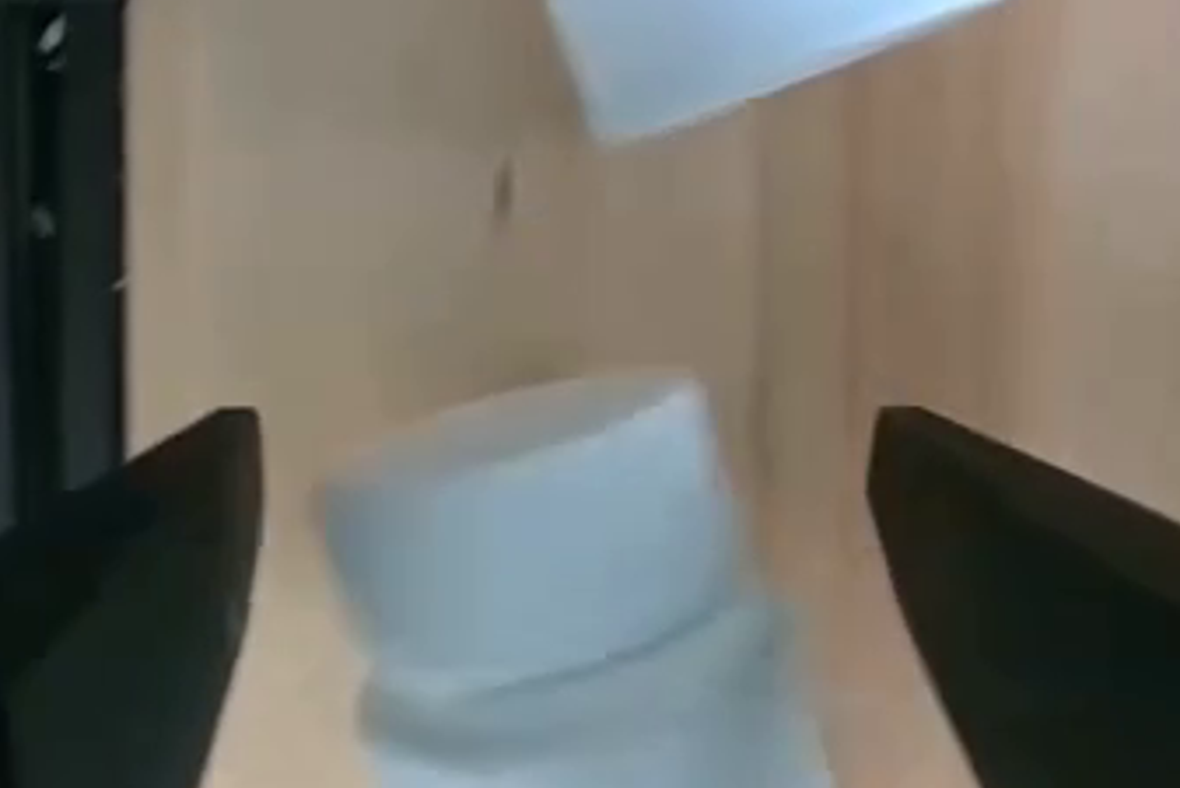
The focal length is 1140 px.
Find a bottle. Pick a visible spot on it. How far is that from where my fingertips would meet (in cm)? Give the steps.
Where the fingertips would meet: pixel (598, 470), depth ~ 10.9 cm
Bottle: pixel (590, 733), depth ~ 10.7 cm
Forward = object depth - fingertip depth = 10.7 - 10.9 = -0.2 cm
Right of the fingertips ~ -0.1 cm
Down from the fingertips ~ 2.5 cm
Straight-line distance = sqrt(forward**2 + right**2 + down**2) = sqrt((-0.2)**2 + (-0.1)**2 + 2.5**2) = 2.5 cm
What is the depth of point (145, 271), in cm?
12.9
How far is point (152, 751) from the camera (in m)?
0.079
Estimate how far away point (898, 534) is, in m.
0.102
